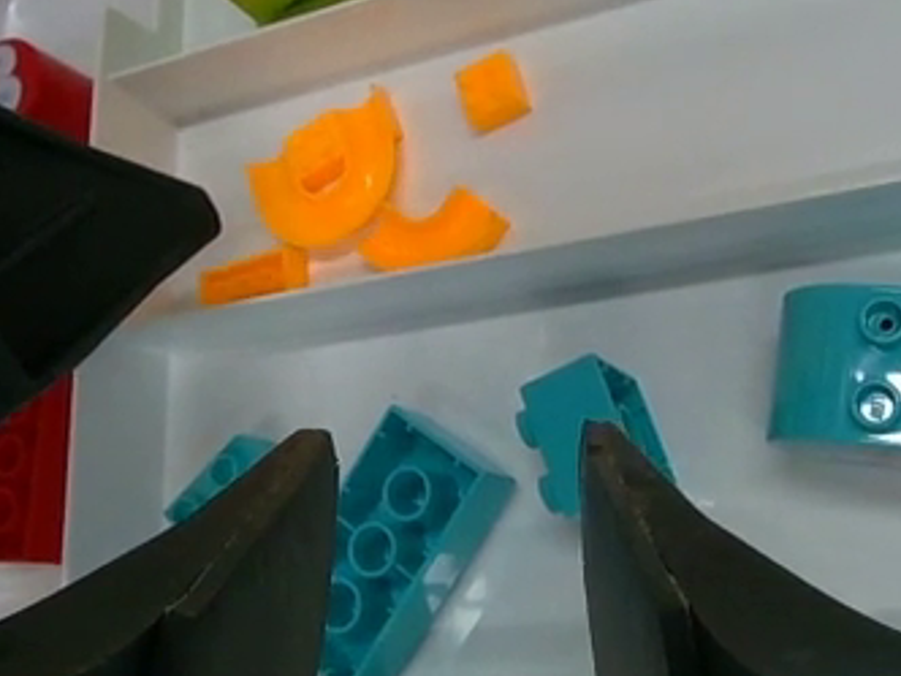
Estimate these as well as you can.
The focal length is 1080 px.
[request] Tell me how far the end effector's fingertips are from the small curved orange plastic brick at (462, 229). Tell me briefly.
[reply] Approximately 143 mm.
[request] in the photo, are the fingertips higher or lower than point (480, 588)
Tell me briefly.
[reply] In the photo, the fingertips appear higher than point (480, 588).
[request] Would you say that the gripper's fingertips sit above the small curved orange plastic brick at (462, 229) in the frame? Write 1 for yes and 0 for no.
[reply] 0.
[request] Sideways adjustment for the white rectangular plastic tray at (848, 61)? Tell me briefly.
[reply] Probably 92 mm right.
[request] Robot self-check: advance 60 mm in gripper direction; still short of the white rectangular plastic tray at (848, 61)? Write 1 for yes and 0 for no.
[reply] 1
